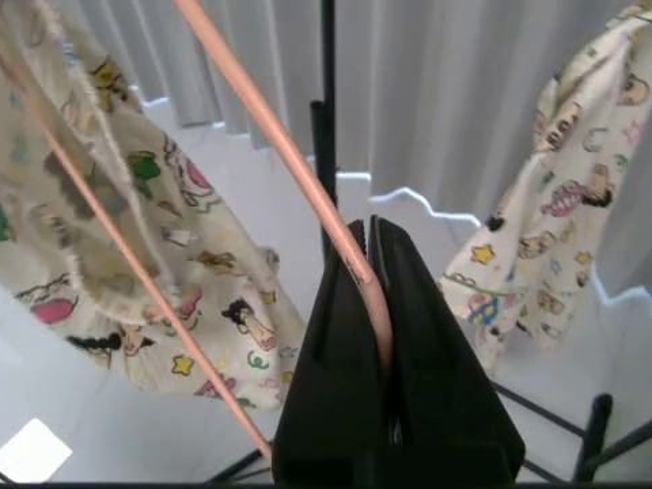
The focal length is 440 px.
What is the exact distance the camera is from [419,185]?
5.057ft

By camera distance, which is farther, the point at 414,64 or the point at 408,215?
the point at 408,215

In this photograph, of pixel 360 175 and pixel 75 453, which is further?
pixel 360 175

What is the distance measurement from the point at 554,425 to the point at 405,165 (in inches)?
35.31

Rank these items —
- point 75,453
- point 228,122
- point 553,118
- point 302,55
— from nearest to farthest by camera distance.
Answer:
1. point 553,118
2. point 75,453
3. point 302,55
4. point 228,122

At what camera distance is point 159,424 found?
109.4cm

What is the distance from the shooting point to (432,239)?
147.8 cm

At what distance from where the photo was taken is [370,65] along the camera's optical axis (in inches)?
51.89

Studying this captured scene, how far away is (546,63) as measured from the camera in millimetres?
1031

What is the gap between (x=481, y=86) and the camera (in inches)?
46.13

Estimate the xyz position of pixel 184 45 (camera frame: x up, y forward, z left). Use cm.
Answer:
(73.6, 161.4, 52.3)

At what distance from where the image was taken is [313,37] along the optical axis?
132.4 cm

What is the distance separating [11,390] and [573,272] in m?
1.331

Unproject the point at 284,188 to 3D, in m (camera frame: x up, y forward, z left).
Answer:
(0.211, 1.641, 0.153)

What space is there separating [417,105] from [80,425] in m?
1.273

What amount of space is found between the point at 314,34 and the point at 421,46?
33.9 cm

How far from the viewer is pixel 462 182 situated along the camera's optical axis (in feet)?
4.688

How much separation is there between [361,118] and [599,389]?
1.061 m

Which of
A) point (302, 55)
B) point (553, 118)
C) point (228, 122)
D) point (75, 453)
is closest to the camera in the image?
point (553, 118)

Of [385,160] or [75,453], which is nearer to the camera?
[75,453]

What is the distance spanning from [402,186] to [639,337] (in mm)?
851

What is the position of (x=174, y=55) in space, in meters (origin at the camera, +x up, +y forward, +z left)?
(0.720, 1.659, 0.573)

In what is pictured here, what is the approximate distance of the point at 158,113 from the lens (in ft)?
6.296
